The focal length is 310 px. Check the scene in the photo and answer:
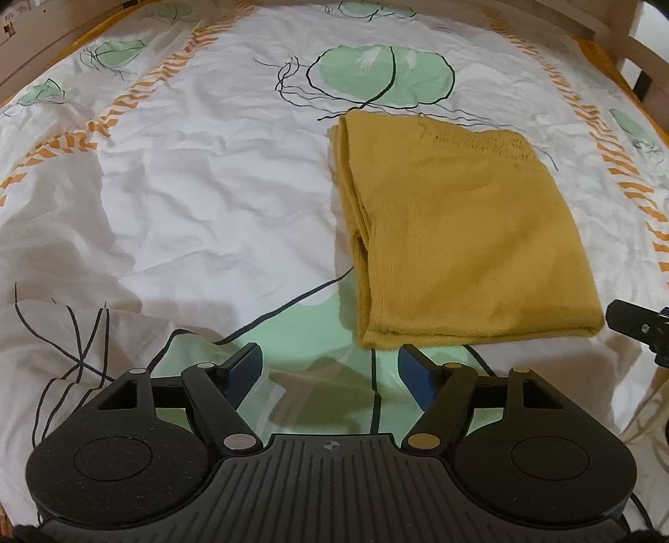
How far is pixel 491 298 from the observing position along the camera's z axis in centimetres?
16.7

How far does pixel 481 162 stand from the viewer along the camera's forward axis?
224mm

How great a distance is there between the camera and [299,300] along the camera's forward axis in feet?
0.63

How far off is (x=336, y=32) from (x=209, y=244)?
54.8 centimetres

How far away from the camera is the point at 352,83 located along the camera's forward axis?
361mm

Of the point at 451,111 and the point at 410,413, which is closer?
the point at 410,413

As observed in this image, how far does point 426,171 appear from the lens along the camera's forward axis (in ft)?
0.73

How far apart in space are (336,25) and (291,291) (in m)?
0.65

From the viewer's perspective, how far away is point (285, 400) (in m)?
0.16

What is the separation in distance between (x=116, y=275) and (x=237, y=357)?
146 millimetres

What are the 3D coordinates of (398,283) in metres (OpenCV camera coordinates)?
(0.037, 0.002, 0.167)

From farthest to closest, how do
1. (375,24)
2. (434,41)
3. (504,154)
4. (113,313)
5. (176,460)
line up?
(375,24) → (434,41) → (504,154) → (113,313) → (176,460)

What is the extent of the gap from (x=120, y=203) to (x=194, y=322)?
0.15 m

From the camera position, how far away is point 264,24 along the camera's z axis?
20.43 inches

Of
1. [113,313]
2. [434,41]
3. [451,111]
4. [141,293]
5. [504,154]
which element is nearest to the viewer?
[113,313]

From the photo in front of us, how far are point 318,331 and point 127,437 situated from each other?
0.436ft

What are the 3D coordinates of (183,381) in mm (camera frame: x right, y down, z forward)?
(-45, 31, 85)

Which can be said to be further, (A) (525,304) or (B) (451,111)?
(B) (451,111)

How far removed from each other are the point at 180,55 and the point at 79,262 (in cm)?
53.0

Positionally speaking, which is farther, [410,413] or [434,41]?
[434,41]

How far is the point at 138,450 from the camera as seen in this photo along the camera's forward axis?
0.167ft

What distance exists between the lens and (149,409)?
0.219 feet

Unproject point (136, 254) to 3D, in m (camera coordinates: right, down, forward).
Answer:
(-0.151, -0.020, 0.210)
